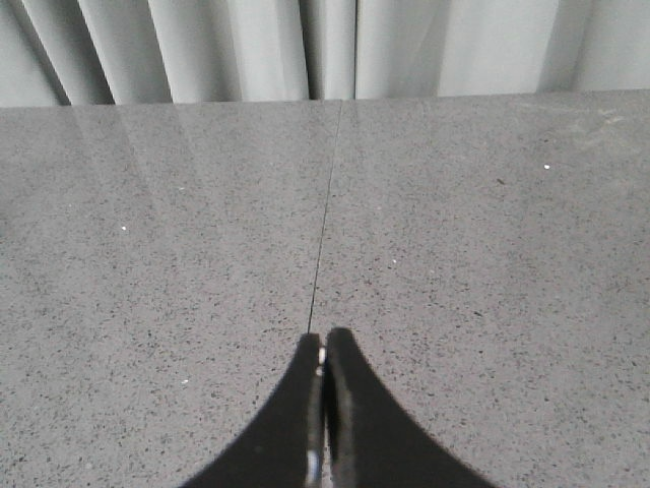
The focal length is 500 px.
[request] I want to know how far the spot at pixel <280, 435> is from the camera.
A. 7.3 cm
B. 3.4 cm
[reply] A
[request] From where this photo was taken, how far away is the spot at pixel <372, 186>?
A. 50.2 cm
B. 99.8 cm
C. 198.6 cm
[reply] A
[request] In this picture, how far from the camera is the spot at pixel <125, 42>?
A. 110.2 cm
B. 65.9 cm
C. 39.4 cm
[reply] B
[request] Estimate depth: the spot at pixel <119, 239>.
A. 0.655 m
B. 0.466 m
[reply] B
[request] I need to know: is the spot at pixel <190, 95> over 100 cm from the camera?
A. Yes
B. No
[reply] B
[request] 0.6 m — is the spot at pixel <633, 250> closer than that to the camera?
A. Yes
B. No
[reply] A
